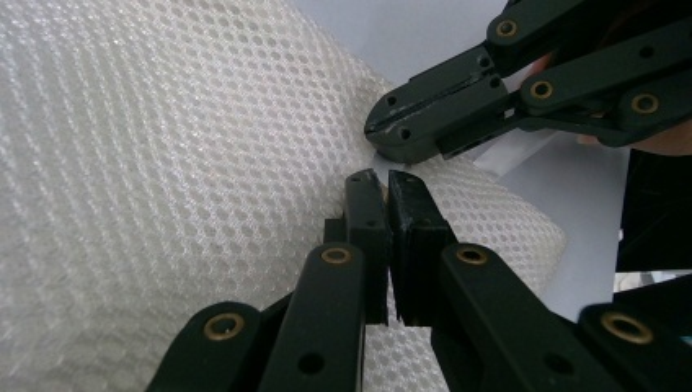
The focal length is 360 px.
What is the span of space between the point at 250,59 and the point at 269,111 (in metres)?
0.018

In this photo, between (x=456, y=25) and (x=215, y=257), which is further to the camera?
(x=456, y=25)

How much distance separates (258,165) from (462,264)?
64 millimetres

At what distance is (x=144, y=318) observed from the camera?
8.3cm

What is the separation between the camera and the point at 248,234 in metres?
0.097

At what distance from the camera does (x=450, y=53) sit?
16.1 cm

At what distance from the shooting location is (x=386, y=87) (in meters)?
0.127

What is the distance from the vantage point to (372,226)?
0.248 ft

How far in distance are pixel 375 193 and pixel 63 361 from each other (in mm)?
77

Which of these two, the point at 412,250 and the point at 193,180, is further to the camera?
the point at 193,180

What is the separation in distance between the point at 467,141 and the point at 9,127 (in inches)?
4.55

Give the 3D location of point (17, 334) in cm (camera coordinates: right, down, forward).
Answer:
(-6.7, 2.8, 7.2)

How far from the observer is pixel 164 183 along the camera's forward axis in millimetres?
92

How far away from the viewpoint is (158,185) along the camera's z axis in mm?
91

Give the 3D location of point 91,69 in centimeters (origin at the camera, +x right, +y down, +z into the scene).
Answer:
(-6.6, -3.3, 9.2)

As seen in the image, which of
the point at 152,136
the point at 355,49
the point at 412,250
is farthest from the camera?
the point at 355,49

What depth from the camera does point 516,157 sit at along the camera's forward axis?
0.136 m
